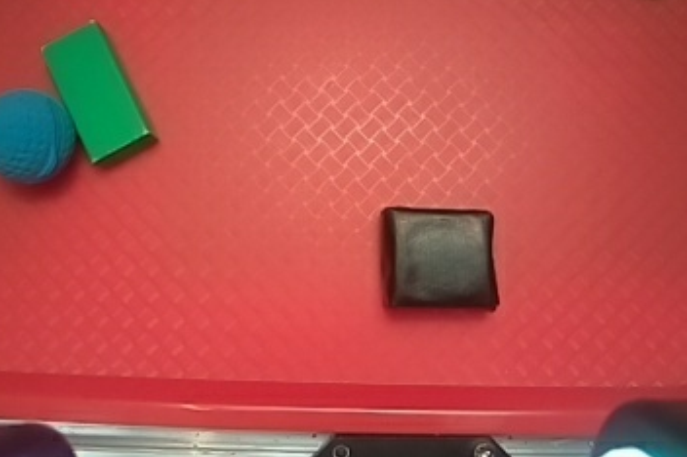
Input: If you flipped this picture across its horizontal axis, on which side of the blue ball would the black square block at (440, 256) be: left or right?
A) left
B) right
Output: B) right
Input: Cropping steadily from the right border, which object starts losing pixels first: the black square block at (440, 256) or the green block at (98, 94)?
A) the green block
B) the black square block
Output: B) the black square block
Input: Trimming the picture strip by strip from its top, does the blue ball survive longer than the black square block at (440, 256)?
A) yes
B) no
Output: B) no
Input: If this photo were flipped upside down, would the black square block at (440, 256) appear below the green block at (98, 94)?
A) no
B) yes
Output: A) no
